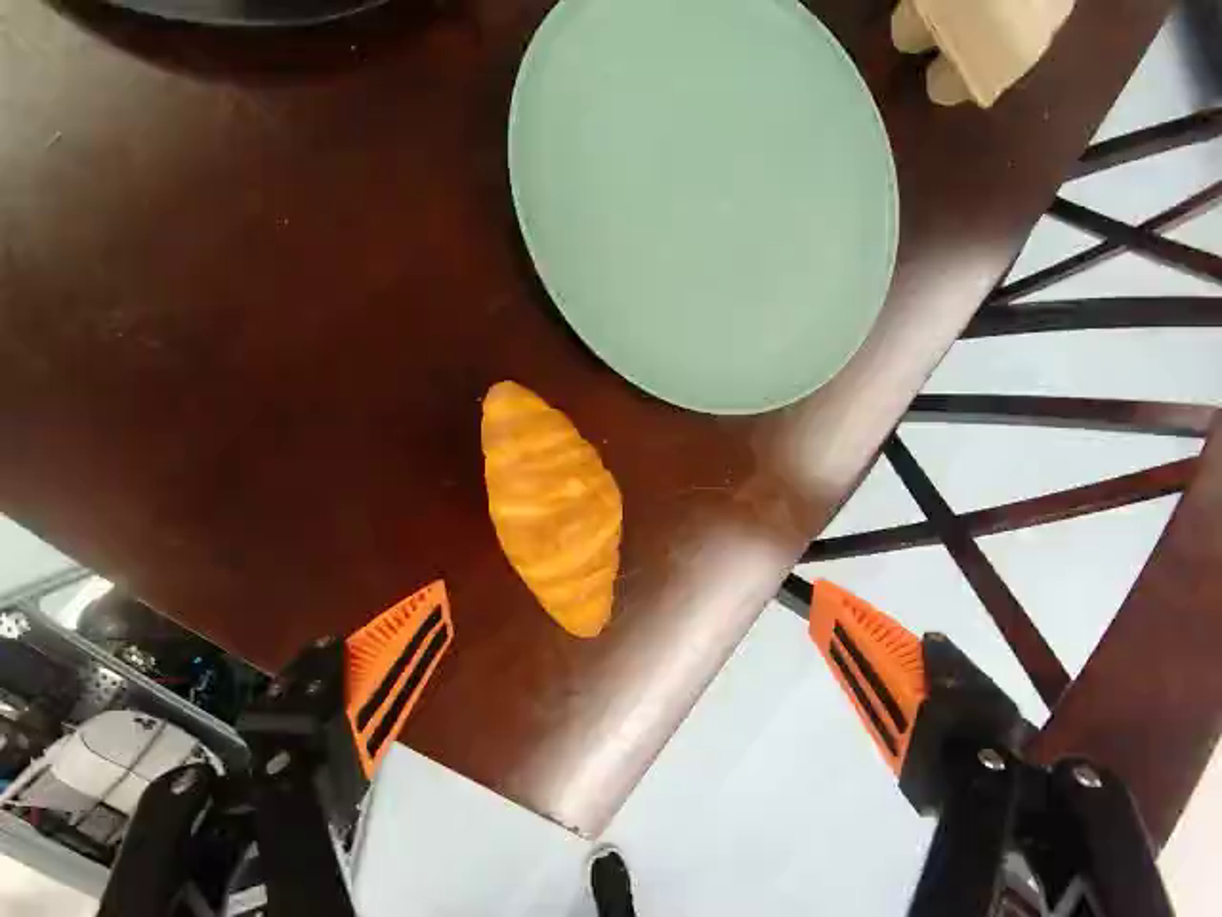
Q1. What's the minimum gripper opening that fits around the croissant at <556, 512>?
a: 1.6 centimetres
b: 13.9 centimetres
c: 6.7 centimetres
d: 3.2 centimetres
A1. c

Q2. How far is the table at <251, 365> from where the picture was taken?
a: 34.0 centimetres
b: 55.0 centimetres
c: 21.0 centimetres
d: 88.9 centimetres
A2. c

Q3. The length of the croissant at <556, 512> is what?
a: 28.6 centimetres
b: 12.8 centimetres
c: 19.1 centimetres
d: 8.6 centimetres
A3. b

